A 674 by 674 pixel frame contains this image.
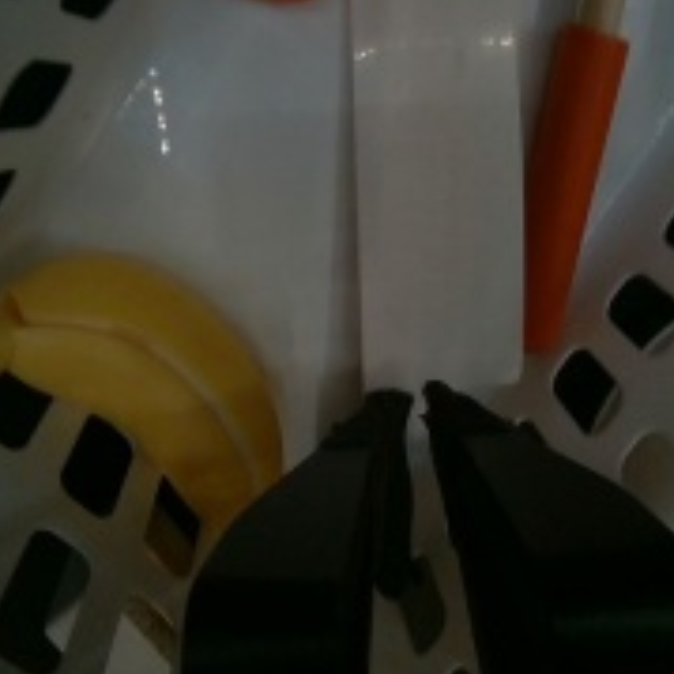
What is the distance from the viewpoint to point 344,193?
17.2 centimetres

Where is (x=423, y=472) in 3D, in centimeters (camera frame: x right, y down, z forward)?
(2.7, 3.1, 18.2)

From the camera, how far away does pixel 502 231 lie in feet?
0.562

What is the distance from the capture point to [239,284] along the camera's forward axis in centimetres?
17.8

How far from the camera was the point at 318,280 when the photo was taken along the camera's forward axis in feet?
0.585

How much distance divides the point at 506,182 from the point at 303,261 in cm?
6.2

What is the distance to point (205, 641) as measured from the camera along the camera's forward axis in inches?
2.82

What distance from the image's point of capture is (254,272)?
0.177 metres

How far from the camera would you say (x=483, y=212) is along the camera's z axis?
0.559 feet

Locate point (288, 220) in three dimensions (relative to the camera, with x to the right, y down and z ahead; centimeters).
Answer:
(-1.4, -2.6, 17.4)

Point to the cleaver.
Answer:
(434, 171)

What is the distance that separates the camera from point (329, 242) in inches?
6.92

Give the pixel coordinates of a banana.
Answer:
(129,385)
